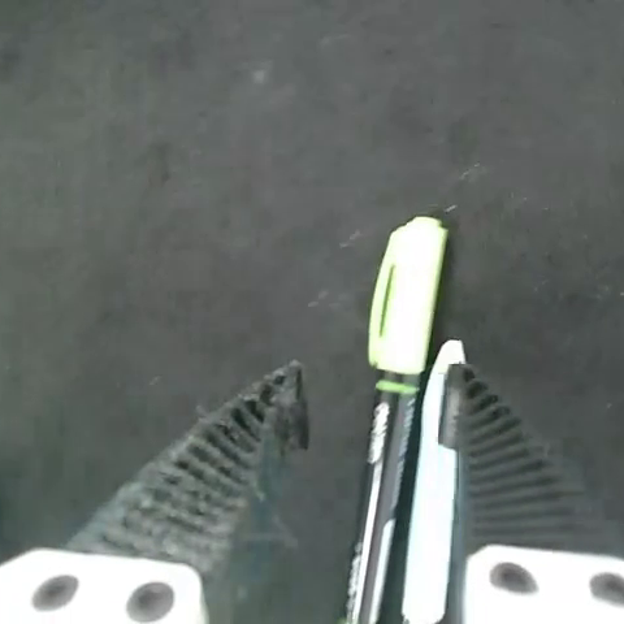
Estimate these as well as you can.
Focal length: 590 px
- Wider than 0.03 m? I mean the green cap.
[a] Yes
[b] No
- [b]
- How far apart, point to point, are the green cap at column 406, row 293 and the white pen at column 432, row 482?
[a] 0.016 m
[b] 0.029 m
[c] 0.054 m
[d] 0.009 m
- [c]
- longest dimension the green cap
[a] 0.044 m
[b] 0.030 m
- [a]
